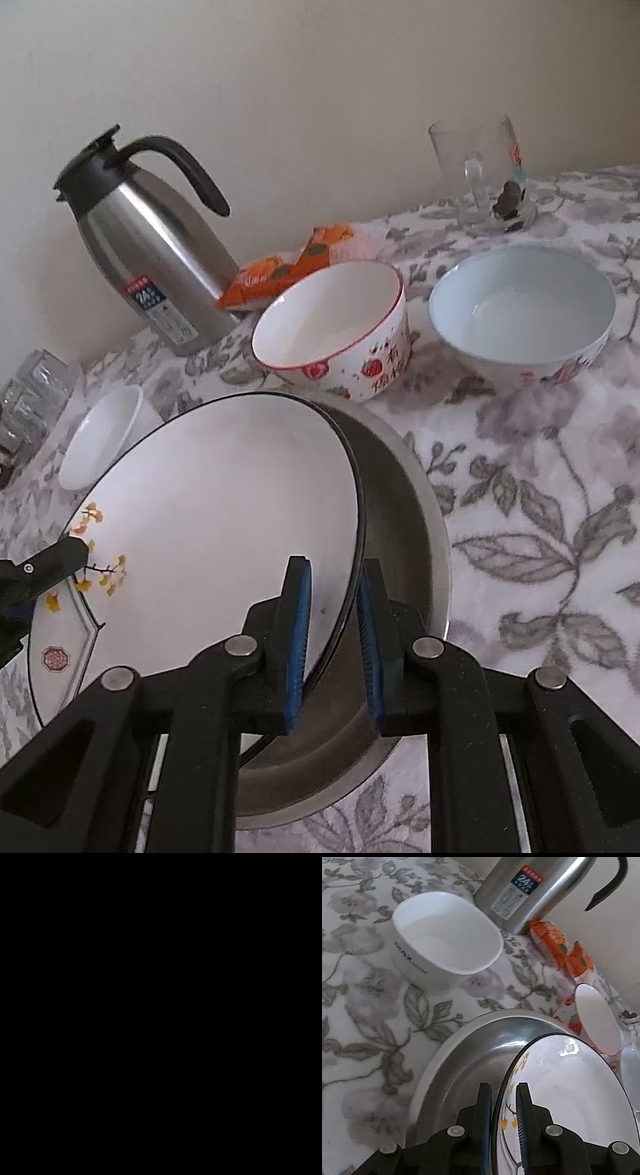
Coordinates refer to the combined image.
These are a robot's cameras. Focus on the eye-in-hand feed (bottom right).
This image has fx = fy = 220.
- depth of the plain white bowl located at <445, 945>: 265 mm.
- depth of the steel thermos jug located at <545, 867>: 252 mm.
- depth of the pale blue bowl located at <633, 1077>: 316 mm.
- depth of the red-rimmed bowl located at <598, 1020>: 295 mm.
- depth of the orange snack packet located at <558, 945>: 357 mm.
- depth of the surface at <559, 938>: 364 mm.
